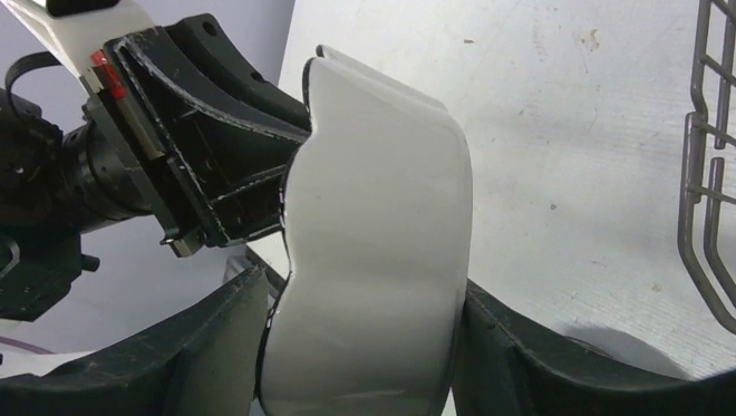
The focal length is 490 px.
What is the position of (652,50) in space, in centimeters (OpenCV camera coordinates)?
(19.3, -10.7, 33.0)

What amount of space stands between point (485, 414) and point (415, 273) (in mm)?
33

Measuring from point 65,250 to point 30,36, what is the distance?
49.9 cm

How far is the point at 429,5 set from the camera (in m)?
0.513

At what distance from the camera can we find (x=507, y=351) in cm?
8.4

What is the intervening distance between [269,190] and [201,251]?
26.41 inches

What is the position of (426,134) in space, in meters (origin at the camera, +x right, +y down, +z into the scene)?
(0.014, -0.018, 0.118)

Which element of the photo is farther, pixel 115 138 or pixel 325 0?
pixel 325 0

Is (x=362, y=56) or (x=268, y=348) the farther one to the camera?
(x=362, y=56)

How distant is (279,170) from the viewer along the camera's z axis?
0.214 m

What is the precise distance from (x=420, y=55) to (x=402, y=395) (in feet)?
1.487

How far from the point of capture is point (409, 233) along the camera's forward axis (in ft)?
0.364

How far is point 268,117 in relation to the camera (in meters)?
0.207

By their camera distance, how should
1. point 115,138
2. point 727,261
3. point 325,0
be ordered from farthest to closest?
point 325,0, point 727,261, point 115,138

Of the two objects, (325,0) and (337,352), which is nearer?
(337,352)

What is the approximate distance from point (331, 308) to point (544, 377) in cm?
4.9

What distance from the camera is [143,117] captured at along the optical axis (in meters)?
0.202

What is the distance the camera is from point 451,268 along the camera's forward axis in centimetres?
11.5

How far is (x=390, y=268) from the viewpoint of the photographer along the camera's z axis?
0.358ft

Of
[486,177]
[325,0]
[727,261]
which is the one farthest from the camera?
[325,0]

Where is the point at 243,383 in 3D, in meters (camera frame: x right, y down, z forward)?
(-0.031, 0.044, 0.119)

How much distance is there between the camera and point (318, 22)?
0.698m

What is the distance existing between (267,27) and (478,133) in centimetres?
49.4
